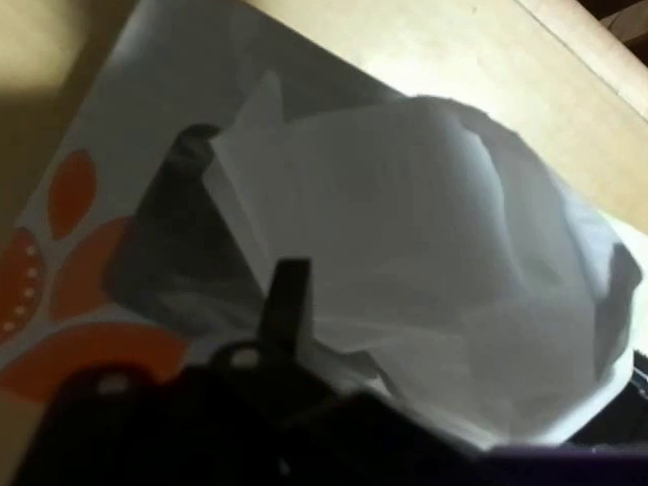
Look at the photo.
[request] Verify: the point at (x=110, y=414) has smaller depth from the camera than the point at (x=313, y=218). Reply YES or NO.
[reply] YES
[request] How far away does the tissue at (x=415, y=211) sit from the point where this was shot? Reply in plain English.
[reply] 17.7 cm.
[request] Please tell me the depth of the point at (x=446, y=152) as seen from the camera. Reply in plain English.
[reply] Approximately 17.8 cm.
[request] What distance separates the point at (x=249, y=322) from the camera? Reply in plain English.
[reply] 20.7 cm.
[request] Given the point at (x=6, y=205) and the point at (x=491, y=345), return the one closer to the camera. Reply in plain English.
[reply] The point at (x=491, y=345) is closest.
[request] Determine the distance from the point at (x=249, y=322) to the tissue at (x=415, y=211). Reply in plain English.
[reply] Looks like 6.0 cm.
